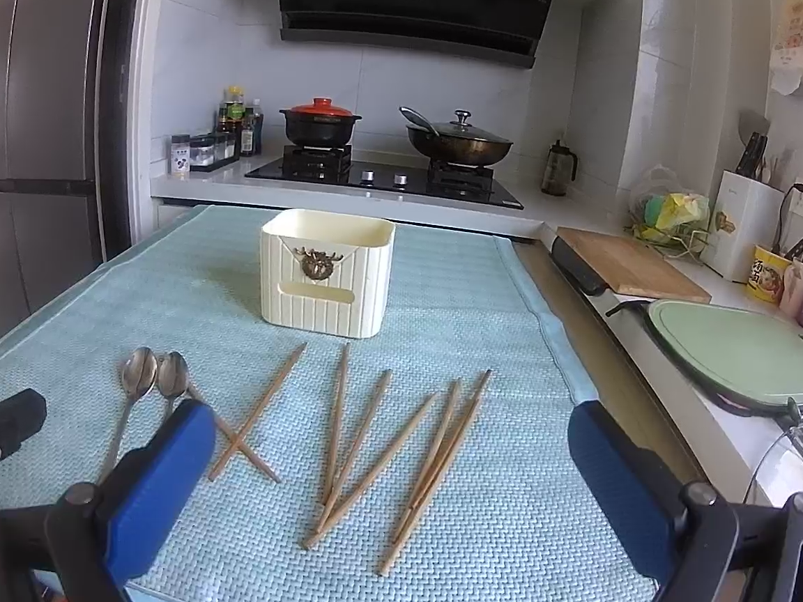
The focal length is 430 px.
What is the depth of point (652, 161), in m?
1.006
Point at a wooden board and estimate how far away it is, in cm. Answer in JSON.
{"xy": [634, 269], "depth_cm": 68.6}
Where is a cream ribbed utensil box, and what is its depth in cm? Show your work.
Pixel: (325, 266)
Edge pixels: (260, 264), (388, 281)
Span in the image = sqrt((388 - 260)^2 + (281 - 264)^2) = 129 px
Physical span: about 16.3 cm
Distance = focal length * physical span / span in the image = 430 * 16.3 / 129 = 54.3 cm
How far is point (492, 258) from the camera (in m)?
0.891
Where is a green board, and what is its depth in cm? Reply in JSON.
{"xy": [754, 351], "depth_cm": 44.7}
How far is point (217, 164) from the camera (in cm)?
120.1
